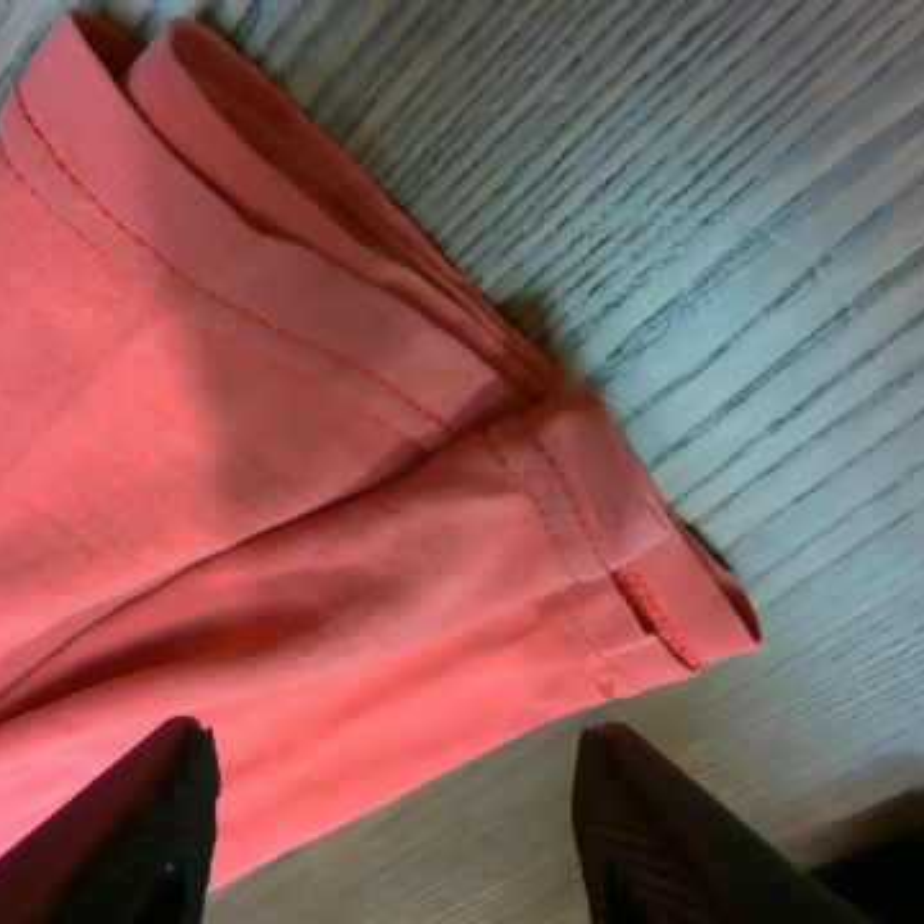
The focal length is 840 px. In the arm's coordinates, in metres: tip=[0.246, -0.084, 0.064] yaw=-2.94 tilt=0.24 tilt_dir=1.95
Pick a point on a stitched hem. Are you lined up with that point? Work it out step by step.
Stitched hem: at (347, 360)
Where the gripper would land: (379, 433)
Gap right in the picture ≈ -0.005 m
Gap up in the picture ≈ 0.014 m
Picture right, in the arm's axes = (cos(yaw), sin(yaw)) = (cos(-2.94), sin(-2.94)) = (-0.980, -0.200)
Picture up, in the arm's axes = (-sin(yaw), cos(yaw)) = (0.200, -0.980)
Move = gap right × picture right + gap up × picture up = -0.005 × (-0.980, -0.200) + 0.014 × (0.200, -0.980) = (0.008, -0.013) m
Target = tip + move = (0.246, -0.084) + (0.008, -0.013) = (0.254, -0.097) m
Length of the move = √(0.008² + (-0.013)²) = 0.015 m
Lined up (within 0.02 m)? 0.015 < 0.02, so yes
